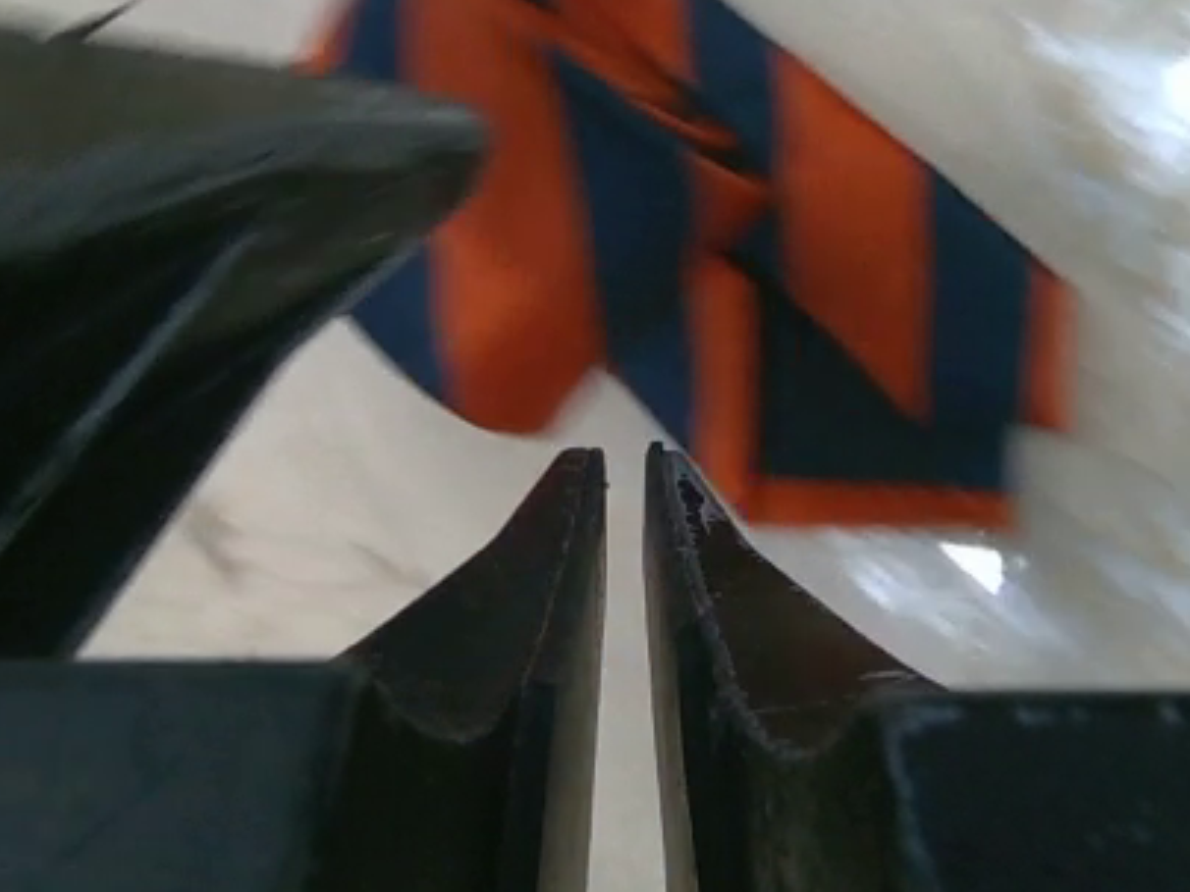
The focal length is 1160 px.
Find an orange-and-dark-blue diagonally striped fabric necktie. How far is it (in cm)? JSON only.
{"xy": [687, 219], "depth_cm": 17.7}
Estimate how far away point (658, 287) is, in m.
0.18
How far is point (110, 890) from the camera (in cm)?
3.0
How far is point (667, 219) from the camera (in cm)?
17.6
